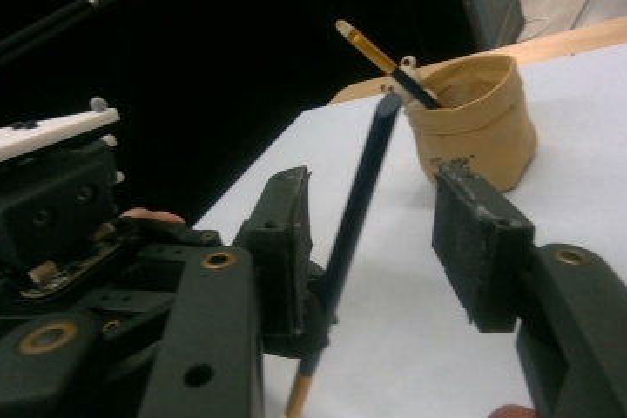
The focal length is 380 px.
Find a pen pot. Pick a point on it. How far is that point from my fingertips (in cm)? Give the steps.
Where the fingertips would meet: pixel (376, 230), depth ≈ 11.2 cm
Pen pot: pixel (476, 133), depth ≈ 24.0 cm
Forward = object depth − fingertip depth = 24.0 − 11.2 = 12.8 cm
Right of the fingertips ≈ 7.4 cm
Down from the fingertips ≈ -5.4 cm
Straight-line distance = √(forward² + right² + down²) = √(12.8² + 7.4² + (-5.4)²) = 15.7 cm
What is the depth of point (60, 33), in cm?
88.9
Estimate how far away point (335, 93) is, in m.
1.459
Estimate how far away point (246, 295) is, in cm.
6.4
